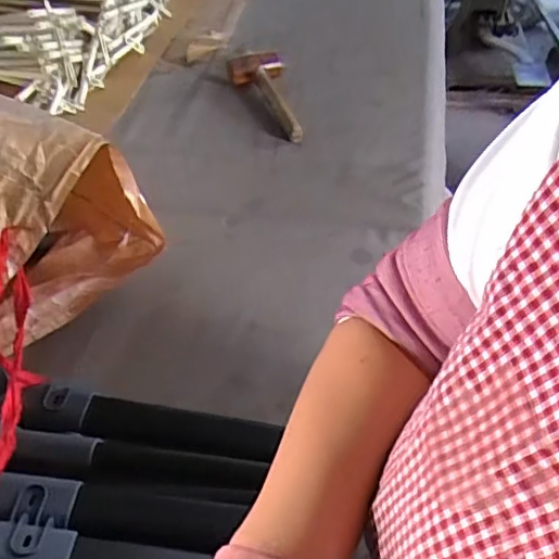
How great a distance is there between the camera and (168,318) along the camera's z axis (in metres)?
0.825

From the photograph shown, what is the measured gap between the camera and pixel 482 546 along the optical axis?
22.1 centimetres

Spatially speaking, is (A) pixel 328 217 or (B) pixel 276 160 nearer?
(A) pixel 328 217

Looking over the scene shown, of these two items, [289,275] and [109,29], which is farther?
[109,29]

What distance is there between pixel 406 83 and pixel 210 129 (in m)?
0.438

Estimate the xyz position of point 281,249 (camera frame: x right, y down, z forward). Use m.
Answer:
(0.003, -0.044, 0.917)

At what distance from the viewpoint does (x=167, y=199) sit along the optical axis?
1.014 meters

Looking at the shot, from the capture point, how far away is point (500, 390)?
23.7 cm

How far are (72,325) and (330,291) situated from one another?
0.348m

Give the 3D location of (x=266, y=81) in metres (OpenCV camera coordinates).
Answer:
(-0.026, -0.389, 1.256)

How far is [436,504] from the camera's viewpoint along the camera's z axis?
24.4 cm

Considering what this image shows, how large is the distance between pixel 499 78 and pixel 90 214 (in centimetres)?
226.4

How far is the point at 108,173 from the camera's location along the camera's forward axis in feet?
2.956

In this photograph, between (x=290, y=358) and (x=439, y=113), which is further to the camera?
(x=439, y=113)

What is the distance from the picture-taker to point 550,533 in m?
0.204

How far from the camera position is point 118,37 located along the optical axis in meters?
1.334

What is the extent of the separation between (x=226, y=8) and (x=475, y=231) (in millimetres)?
1390

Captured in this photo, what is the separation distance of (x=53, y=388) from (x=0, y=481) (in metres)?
0.159

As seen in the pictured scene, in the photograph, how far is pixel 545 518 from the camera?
0.207 metres

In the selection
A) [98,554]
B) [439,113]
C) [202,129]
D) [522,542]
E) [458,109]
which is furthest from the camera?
[458,109]

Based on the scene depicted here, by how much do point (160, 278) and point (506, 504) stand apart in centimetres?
69.1

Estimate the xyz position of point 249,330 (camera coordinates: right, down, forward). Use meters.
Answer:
(-0.040, 0.067, 0.822)

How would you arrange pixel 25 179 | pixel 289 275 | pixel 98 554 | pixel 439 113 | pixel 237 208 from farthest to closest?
1. pixel 439 113
2. pixel 237 208
3. pixel 289 275
4. pixel 25 179
5. pixel 98 554
